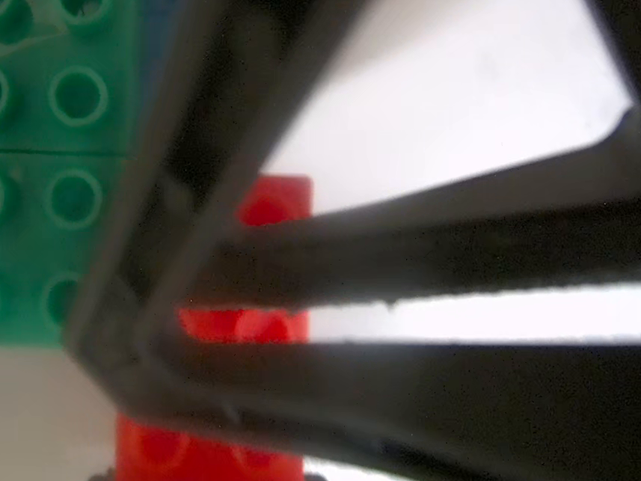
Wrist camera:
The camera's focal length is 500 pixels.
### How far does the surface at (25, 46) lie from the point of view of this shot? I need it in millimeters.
78 mm or so.

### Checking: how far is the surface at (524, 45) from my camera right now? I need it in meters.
The camera is 0.140 m from the surface at (524, 45).

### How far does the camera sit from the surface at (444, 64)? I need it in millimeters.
Approximately 135 mm.

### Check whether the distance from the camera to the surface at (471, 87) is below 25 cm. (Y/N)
Y

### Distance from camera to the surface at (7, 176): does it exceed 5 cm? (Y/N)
Y

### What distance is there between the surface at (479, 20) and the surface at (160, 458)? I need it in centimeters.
approx 12.2 cm

